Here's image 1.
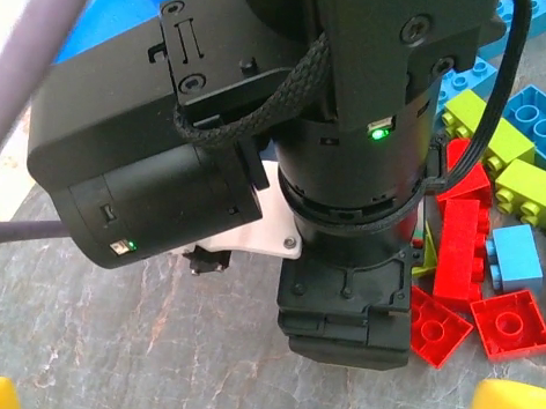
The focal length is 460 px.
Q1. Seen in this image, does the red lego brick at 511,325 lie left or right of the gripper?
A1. right

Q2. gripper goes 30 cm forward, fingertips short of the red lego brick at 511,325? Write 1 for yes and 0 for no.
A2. 0

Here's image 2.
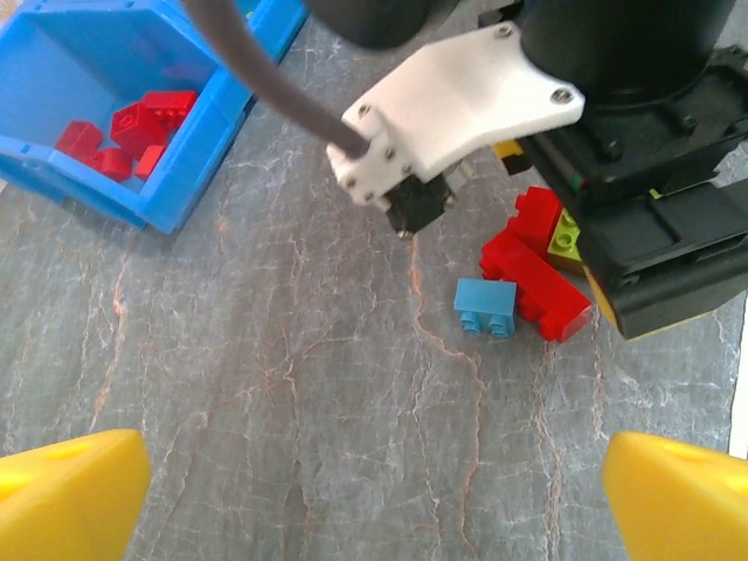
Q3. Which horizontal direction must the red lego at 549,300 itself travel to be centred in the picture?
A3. left

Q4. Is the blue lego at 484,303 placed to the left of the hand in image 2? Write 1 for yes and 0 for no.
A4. 0

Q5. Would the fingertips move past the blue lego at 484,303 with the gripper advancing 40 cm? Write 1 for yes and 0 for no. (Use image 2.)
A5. 1

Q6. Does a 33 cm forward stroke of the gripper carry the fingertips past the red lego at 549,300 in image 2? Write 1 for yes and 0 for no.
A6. 1

